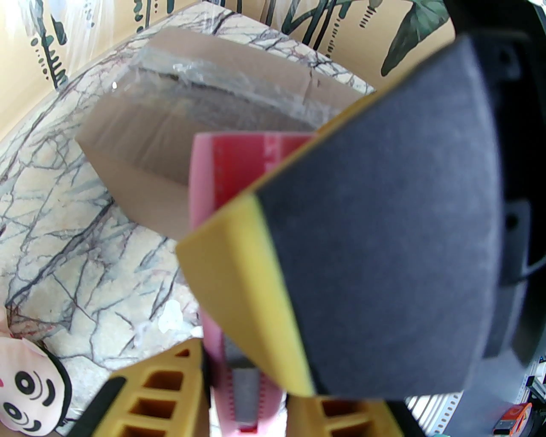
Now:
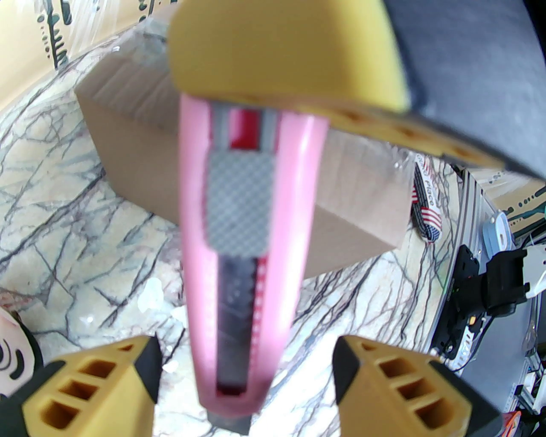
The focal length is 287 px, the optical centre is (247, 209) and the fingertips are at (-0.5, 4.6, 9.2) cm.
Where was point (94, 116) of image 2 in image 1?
[98, 161]
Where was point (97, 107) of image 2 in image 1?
[100, 155]
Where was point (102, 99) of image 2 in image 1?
[103, 147]
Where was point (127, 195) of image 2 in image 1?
[140, 221]
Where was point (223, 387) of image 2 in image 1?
[241, 428]
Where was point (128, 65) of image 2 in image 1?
[126, 106]
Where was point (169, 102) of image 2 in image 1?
[173, 148]
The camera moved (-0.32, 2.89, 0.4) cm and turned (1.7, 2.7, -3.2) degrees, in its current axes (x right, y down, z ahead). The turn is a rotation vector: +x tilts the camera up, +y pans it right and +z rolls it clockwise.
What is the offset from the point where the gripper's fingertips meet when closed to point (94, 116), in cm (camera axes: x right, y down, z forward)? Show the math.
Match in image 1: (98, 161)
Lens distortion: too large to triangulate
Estimated depth ≈ 15.9 cm
Right of the camera ≈ -10.0 cm
Down from the camera ≈ -6.1 cm
From the fingertips = (right, down, depth) − fingertips = (-10.0, -6.1, 15.9) − (-0.5, 4.6, 9.2) = (-9.5, -10.7, 6.7) cm
Would closing now pinch that exact spot? no
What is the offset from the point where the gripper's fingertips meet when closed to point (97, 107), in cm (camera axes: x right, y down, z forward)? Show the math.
Match in image 1: (100, 155)
Lens distortion: too large to triangulate
Estimated depth ≈ 14.9 cm
Right of the camera ≈ -9.2 cm
Down from the camera ≈ -6.3 cm
From the fingertips = (right, down, depth) − fingertips = (-9.2, -6.3, 14.9) − (-0.5, 4.6, 9.2) = (-8.7, -10.9, 5.7) cm
Would closing now pinch that exact spot? no
